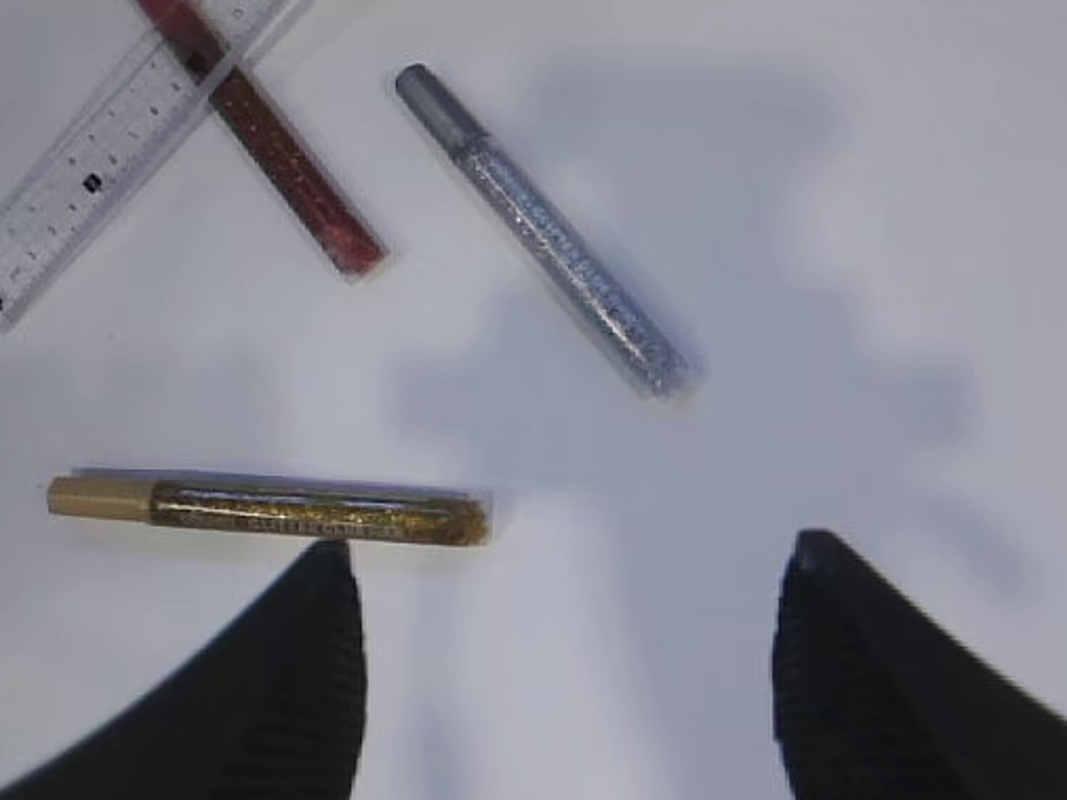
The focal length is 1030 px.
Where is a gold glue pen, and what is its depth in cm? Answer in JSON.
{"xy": [276, 506], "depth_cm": 30.0}
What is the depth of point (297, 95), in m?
0.33
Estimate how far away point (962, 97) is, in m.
0.31
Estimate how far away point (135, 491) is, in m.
0.30
